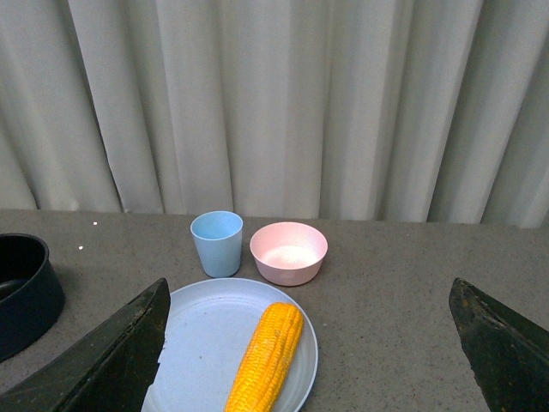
Query: I want to know how far the surface at <138, 271> is from the surface at <177, 142>.
A: 23 centimetres
B: 33 centimetres
Result: A
Query: What's the depth to the surface at <138, 271>?
A: 19 centimetres
B: 55 centimetres
C: 11 centimetres
D: 32 centimetres
Result: B
Query: Camera distance of the surface at <503, 193>?
A: 135 centimetres
B: 65 centimetres
C: 280 centimetres
Result: B
